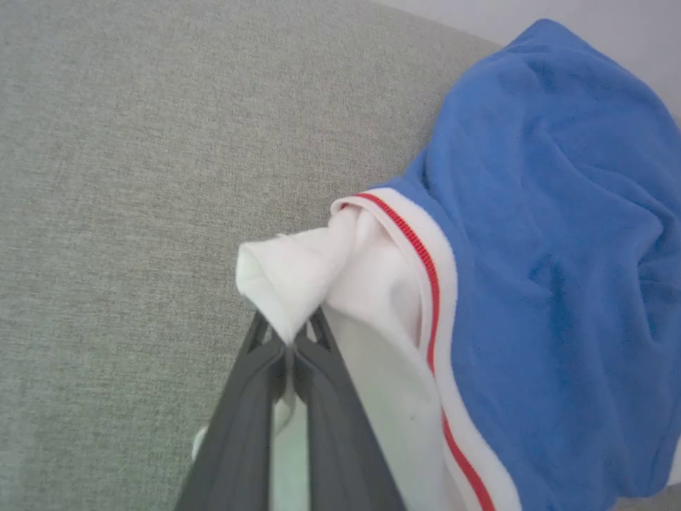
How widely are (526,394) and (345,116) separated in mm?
158

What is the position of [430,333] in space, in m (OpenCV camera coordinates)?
(0.029, 0.025, 0.120)

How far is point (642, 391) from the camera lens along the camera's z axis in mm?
158

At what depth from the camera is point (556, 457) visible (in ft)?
0.466

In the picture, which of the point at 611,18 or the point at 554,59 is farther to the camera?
the point at 611,18

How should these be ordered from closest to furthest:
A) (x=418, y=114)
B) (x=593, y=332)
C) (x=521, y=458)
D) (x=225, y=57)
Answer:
(x=521, y=458), (x=593, y=332), (x=225, y=57), (x=418, y=114)

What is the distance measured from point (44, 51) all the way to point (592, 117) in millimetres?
309

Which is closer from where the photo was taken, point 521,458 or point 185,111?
point 521,458

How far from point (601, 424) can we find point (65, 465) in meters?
0.192

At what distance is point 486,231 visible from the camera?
17.2 centimetres

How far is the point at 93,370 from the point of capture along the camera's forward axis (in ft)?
0.359

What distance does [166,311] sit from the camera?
0.403ft

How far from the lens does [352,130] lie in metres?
0.191

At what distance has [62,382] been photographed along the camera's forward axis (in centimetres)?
10.5

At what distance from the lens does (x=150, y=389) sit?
113 mm

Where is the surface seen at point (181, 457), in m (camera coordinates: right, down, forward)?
(-0.052, 0.066, 0.110)

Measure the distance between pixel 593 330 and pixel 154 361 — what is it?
0.178 m

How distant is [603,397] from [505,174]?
10.6 cm

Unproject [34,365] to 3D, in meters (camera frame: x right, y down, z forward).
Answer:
(-0.100, 0.036, 0.104)

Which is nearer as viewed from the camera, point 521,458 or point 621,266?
point 521,458

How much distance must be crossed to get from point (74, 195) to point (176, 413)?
9.3cm

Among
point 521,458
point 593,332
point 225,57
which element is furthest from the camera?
point 225,57

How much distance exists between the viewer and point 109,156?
139 millimetres
